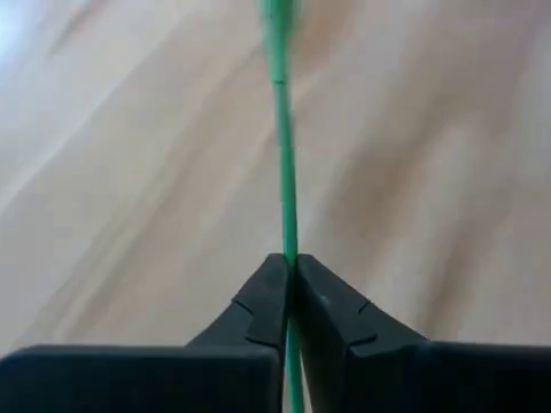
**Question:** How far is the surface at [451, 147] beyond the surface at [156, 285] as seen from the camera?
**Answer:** Approximately 6 cm

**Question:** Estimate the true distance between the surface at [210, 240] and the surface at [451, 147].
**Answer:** Approximately 16 cm

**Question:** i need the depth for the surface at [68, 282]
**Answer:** Approximately 17 cm

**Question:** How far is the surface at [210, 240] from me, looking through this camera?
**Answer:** Approximately 19 cm

